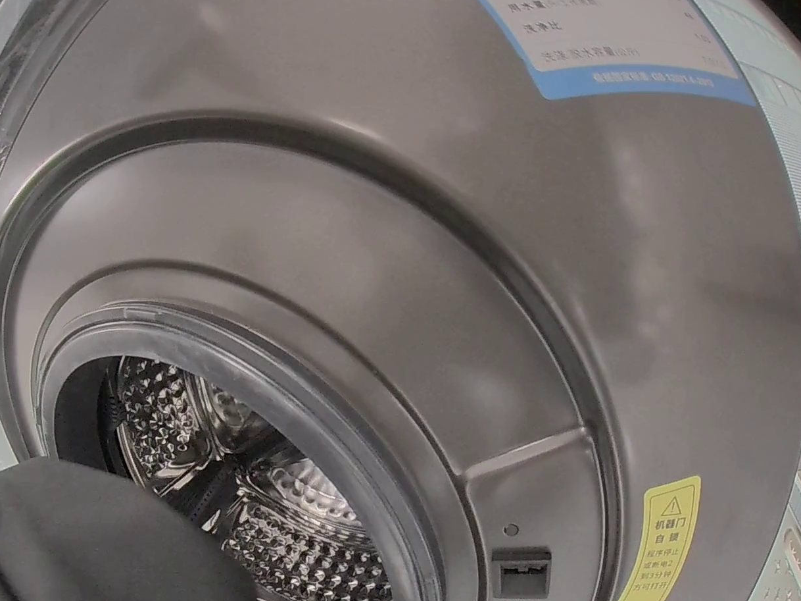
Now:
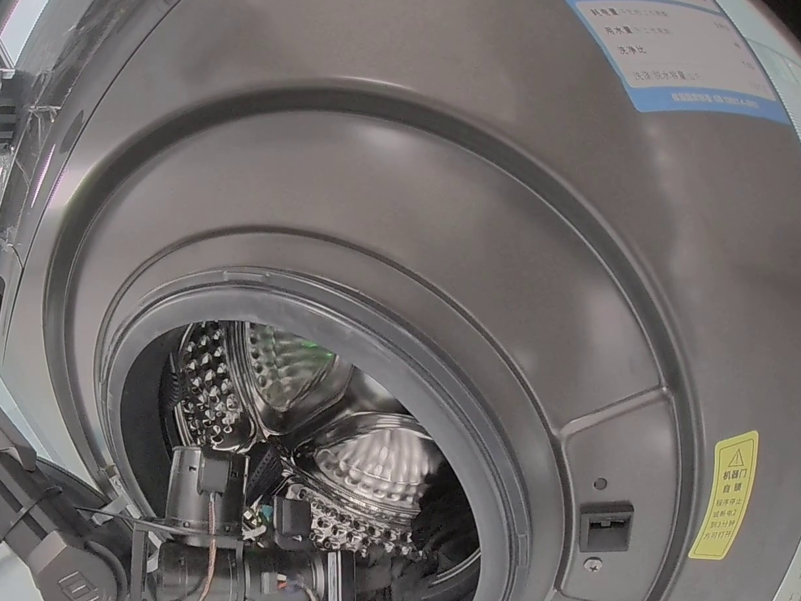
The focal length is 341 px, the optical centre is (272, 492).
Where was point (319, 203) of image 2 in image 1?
[208, 238]
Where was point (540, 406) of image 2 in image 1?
[442, 449]
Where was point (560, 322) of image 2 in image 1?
[457, 360]
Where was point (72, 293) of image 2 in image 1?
[7, 318]
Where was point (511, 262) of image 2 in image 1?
[400, 295]
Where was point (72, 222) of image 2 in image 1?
[2, 246]
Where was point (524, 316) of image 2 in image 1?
[417, 355]
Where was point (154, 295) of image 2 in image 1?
[72, 326]
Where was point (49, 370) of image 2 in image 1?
out of view
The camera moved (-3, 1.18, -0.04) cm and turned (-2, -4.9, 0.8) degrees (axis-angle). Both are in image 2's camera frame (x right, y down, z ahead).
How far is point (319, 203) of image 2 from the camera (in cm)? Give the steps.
Same point in image 1: (208, 238)
Lens distortion: too large to triangulate
Depth ≈ 9.4 cm
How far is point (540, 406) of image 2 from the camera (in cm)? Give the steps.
Same point in image 1: (442, 449)
Lens distortion: too large to triangulate
Depth ≈ 9.7 cm
